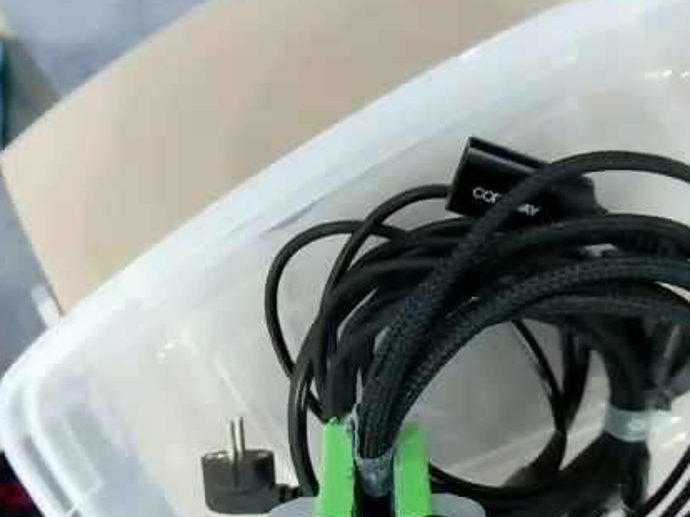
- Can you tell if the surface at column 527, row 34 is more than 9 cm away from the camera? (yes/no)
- Yes.
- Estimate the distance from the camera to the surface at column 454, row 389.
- Approx. 27.3 cm.
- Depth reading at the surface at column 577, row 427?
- Approx. 25.7 cm.
